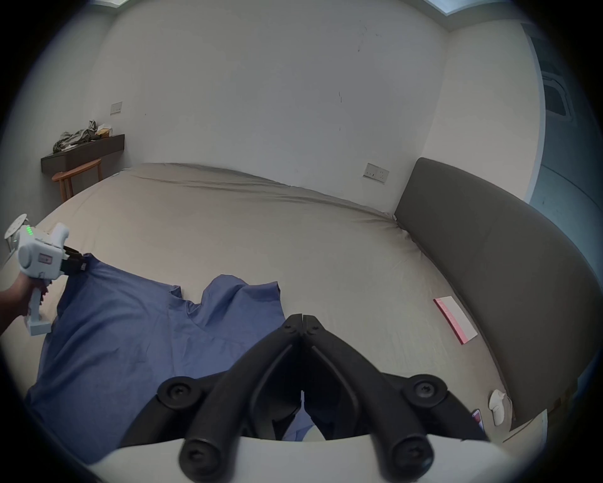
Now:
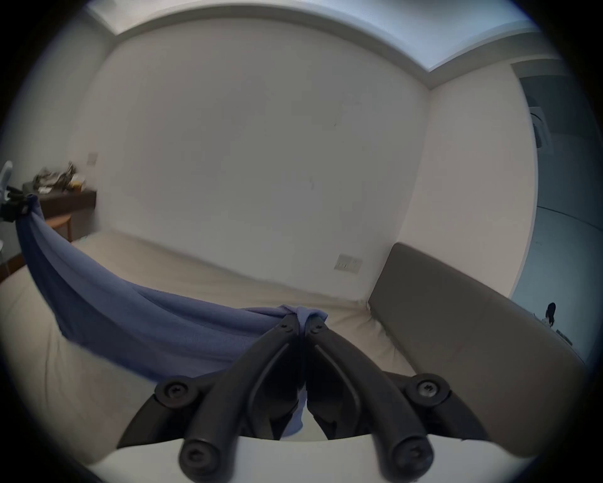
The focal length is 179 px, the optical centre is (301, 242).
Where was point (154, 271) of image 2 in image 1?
[194, 179]
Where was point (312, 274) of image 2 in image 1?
[342, 180]
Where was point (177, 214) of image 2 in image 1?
[213, 132]
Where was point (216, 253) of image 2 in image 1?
[252, 163]
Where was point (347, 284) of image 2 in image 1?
[374, 194]
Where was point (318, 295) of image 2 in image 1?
[348, 202]
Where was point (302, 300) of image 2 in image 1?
[334, 202]
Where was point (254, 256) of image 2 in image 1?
[288, 163]
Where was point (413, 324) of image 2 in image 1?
[437, 226]
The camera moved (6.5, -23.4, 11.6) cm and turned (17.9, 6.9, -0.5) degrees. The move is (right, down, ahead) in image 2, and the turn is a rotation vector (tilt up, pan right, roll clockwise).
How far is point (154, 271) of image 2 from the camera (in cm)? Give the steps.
In image 1: (194, 179)
Lens distortion: too large to triangulate
Depth by eye ≈ 69.5 cm
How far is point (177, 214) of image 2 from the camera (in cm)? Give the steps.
In image 1: (213, 132)
Lens distortion: too large to triangulate
Depth by eye ≈ 89.2 cm
